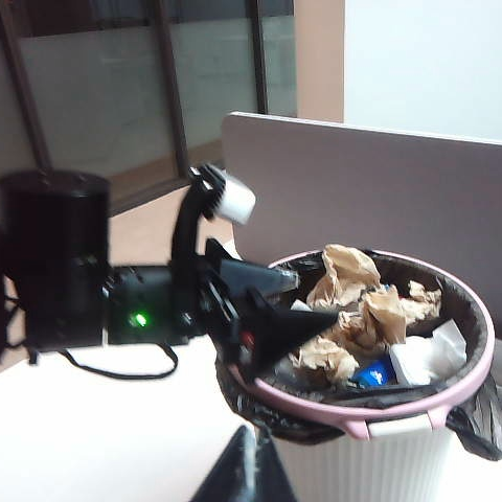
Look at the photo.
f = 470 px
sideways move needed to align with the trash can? 2.4 inches to the right
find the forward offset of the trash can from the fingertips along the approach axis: 6.7 inches
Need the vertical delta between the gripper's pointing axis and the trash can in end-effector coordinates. 9.2 inches down
